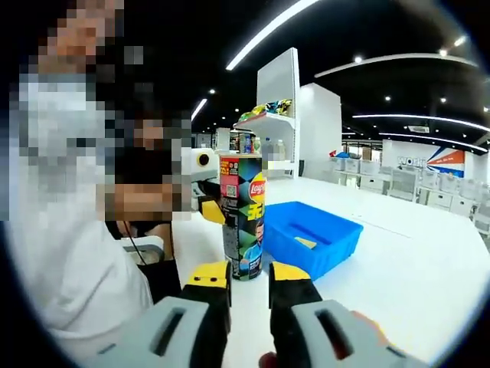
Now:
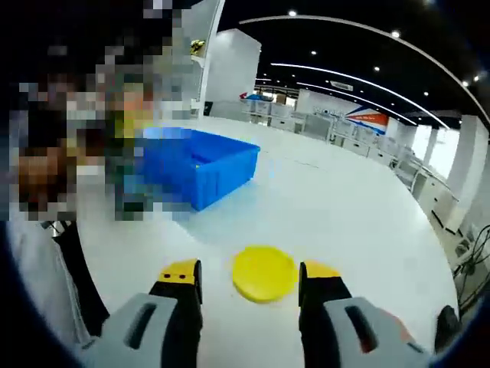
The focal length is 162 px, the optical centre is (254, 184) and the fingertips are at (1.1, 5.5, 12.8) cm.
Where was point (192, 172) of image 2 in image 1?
[308, 255]
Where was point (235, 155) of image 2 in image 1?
[342, 235]
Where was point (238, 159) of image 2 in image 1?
[345, 239]
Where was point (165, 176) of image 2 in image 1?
[278, 250]
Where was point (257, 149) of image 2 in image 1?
[361, 228]
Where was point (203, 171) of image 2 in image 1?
[318, 255]
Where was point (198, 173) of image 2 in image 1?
[314, 257]
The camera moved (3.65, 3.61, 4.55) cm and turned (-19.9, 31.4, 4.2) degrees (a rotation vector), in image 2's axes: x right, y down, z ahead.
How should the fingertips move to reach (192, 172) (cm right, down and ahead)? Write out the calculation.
Same point in image 1: (308, 255)
Lens distortion: too large to triangulate
Estimated depth ≈ 19.7 cm
Right of the camera ≈ -7.9 cm
Down from the camera ≈ -1.5 cm
Offset = (right, down, depth) − fingertips = (-7.9, -1.5, 19.7) − (1.1, 5.5, 12.8) = (-9.0, -7.0, 6.9) cm
Would closing now pinch that exact spot? no
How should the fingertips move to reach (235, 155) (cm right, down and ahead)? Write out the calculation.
Same point in image 1: (342, 235)
Lens distortion: too large to triangulate
Estimated depth ≈ 25.4 cm
Right of the camera ≈ -3.0 cm
Down from the camera ≈ -4.7 cm
Offset = (right, down, depth) − fingertips = (-3.0, -4.7, 25.4) − (1.1, 5.5, 12.8) = (-4.1, -10.2, 12.6) cm
Would closing now pinch that exact spot? no
